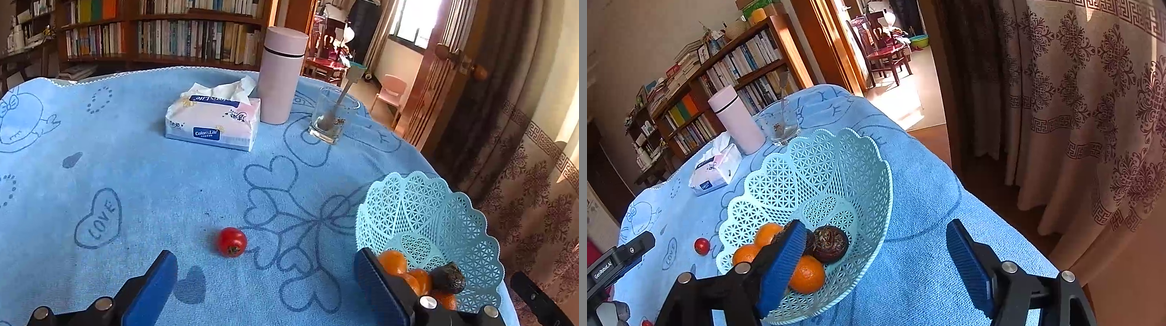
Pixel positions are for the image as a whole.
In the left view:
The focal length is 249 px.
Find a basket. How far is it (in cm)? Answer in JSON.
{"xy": [429, 208], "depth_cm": 27.7}
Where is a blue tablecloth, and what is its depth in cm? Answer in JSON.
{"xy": [66, 261], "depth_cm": 18.0}
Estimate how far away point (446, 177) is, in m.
0.90
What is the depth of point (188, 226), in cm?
24.5
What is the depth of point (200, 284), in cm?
20.4
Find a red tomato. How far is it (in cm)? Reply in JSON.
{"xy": [231, 241], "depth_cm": 22.0}
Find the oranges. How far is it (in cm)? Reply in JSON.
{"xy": [393, 263], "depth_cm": 21.4}
